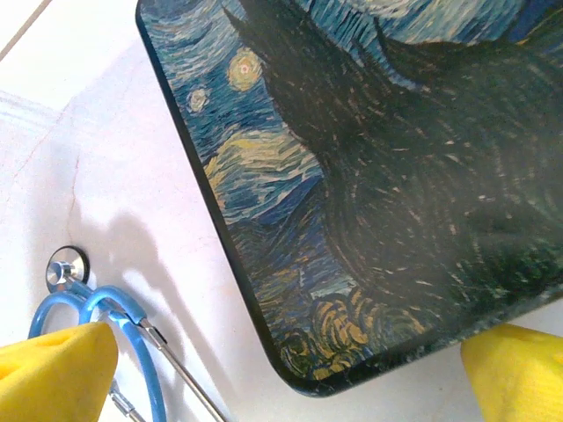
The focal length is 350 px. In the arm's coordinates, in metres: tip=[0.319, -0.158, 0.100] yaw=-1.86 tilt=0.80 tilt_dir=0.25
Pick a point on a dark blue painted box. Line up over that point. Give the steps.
Dark blue painted box: pixel (396, 176)
Going straight down, the gripper lands at: (288, 339)
Error right in the picture ≈ 0.033 m
Error up in the picture ≈ 0.041 m
Picture right, in the arm's axes = (cos(yaw), sin(yaw)) = (cos(-1.86), sin(-1.86)) = (-0.285, -0.958)
Picture up, in the arm's axes = (-sin(yaw), cos(yaw)) = (0.958, -0.285)
Move = error right · picture right + error up · picture up = 0.033 · (-0.285, -0.958) + 0.041 · (0.958, -0.285) = (0.030, -0.043) m
Goal = tip + move = (0.319, -0.158) + (0.030, -0.043) = (0.349, -0.201) m
Length of the move = √(0.030² + (-0.043)²) = 0.052 m
Lined up already (within 0.02 m)? 0.052 ≥ 0.02, so no
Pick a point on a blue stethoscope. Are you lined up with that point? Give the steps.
Blue stethoscope: pixel (65, 268)
Going straight down, the gripper lands at: (288, 339)
Error right in the picture ≈ -0.248 m
Error up in the picture ≈ 0.031 m
Picture right, in the arm's axes = (cos(yaw), sin(yaw)) = (cos(-1.86), sin(-1.86)) = (-0.285, -0.958)
Picture up, in the arm's axes = (-sin(yaw), cos(yaw)) = (0.958, -0.285)
Move = error right · picture right + error up · picture up = -0.248 · (-0.285, -0.958) + 0.031 · (0.958, -0.285) = (0.100, 0.229) m
Goal = tip + move = (0.319, -0.158) + (0.100, 0.229) = (0.419, 0.071) m
Length of the move = √(0.100² + 0.229²) = 0.250 m
Lined up (within 0.02 m)? 0.250 ≥ 0.02, so no
